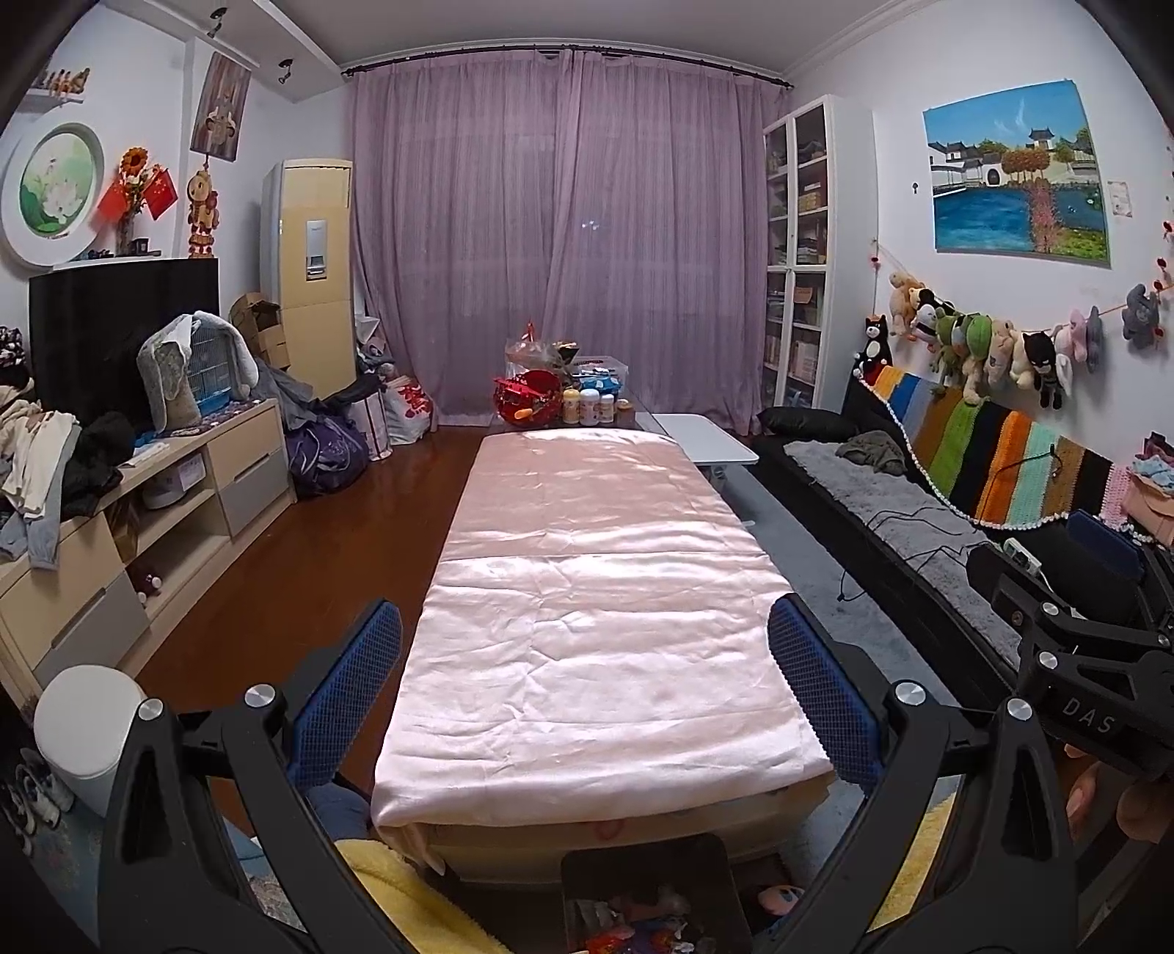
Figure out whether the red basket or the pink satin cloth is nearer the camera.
The pink satin cloth is closest.
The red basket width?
0.21 meters, roughly.
